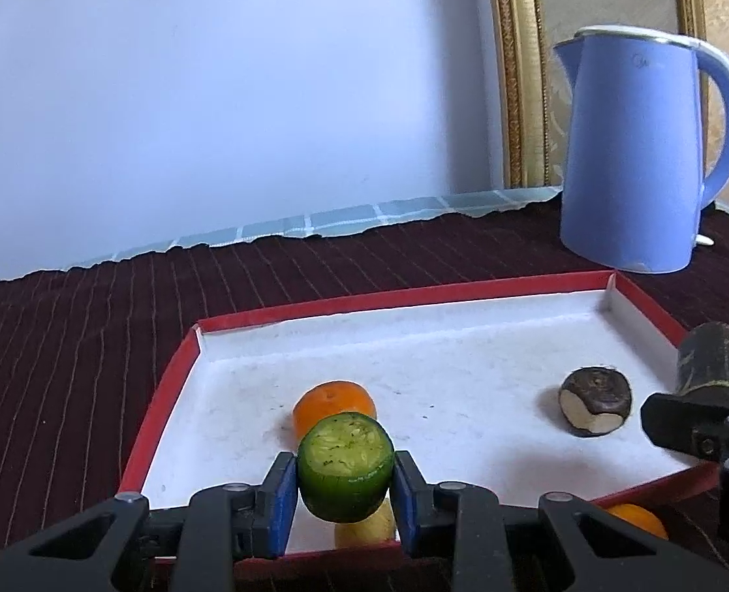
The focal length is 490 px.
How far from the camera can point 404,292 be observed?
0.336m

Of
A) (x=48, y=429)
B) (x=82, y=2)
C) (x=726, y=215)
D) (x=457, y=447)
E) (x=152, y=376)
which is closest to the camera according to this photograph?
(x=457, y=447)

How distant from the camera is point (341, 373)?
316 mm

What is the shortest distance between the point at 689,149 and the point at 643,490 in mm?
367

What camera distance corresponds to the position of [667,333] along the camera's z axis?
27.9cm

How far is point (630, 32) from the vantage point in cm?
34.2

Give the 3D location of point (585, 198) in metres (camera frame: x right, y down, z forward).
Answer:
(0.215, -0.099, 0.439)

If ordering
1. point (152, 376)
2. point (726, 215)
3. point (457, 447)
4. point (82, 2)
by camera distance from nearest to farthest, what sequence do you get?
point (457, 447) < point (152, 376) < point (726, 215) < point (82, 2)

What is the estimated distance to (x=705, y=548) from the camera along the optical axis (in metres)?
0.164

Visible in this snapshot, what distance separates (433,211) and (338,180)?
0.307m

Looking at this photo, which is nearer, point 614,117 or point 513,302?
point 513,302

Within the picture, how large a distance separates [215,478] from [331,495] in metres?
0.137

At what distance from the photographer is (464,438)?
253 millimetres

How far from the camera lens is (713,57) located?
343 mm

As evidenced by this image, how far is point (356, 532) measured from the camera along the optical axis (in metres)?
0.179

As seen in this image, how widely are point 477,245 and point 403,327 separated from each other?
0.192 m

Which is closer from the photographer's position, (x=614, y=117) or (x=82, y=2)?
(x=614, y=117)

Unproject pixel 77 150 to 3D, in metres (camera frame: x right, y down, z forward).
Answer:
(-0.553, -0.300, 0.810)

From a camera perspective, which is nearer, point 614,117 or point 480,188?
point 614,117

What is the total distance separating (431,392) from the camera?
0.950ft

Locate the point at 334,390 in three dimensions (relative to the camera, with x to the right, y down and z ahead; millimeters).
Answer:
(-16, 49, 251)

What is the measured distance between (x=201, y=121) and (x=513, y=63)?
0.540 m

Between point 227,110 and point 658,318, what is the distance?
0.760 m
